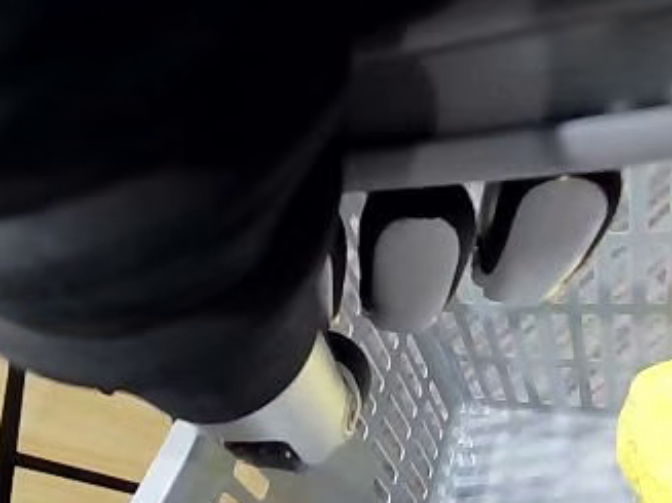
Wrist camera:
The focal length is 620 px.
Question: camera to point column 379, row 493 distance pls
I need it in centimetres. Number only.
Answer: 28.9

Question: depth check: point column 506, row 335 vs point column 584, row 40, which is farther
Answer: point column 506, row 335

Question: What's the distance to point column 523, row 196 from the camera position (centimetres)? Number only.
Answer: 9.6

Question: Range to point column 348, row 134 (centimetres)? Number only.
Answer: 7.8

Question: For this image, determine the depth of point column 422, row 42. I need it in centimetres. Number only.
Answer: 6.9

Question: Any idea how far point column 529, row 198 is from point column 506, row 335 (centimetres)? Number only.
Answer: 24.5

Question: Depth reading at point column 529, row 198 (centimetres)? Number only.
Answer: 9.6

